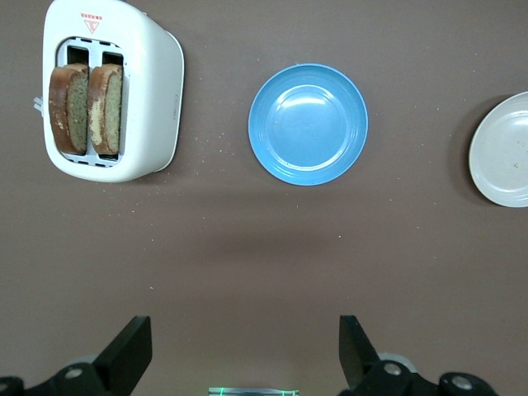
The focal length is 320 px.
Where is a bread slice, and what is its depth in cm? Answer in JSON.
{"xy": [68, 82], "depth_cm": 35.0}
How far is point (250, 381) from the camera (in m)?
0.68
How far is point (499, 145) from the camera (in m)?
0.55
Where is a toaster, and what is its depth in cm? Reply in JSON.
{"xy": [94, 33], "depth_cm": 37.0}
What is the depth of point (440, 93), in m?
0.54
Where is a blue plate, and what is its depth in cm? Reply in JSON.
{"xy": [308, 120], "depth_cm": 54.4}
